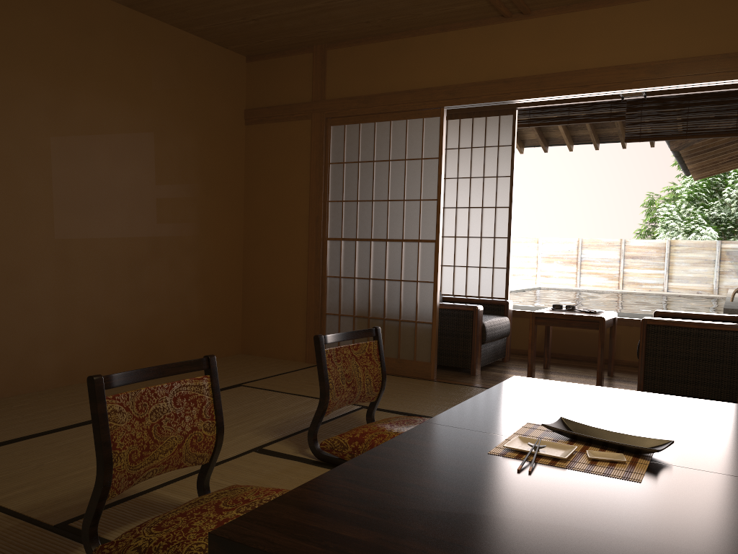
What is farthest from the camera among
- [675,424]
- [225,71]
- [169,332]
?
[225,71]

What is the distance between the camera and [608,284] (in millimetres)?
11360

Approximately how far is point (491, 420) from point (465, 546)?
0.97m

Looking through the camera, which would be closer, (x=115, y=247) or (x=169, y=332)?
(x=115, y=247)

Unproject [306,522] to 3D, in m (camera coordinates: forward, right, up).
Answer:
(1.30, -0.13, -0.47)

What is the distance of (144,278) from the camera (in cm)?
455

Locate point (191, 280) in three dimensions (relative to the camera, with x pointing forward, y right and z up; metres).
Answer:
(4.94, -1.37, 0.07)

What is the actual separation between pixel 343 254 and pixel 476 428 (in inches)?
271

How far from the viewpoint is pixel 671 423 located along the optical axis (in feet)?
7.15

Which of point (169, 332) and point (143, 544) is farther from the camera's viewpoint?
point (169, 332)

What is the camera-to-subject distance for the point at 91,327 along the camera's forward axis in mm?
4192

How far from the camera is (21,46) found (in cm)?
369

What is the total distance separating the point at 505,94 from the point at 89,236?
9.48 feet

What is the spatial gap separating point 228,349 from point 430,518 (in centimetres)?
421

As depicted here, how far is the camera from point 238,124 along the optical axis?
5.31 meters

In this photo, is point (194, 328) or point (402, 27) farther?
point (194, 328)

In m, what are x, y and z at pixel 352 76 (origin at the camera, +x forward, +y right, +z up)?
(4.84, -0.12, 1.62)

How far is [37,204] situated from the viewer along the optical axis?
383 centimetres

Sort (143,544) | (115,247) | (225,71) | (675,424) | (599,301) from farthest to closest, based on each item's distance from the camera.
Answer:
(599,301) → (225,71) → (115,247) → (675,424) → (143,544)

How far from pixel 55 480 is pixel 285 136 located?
3405mm

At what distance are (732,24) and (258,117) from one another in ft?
11.2

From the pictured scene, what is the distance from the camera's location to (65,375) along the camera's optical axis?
13.3ft

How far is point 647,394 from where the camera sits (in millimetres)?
2649
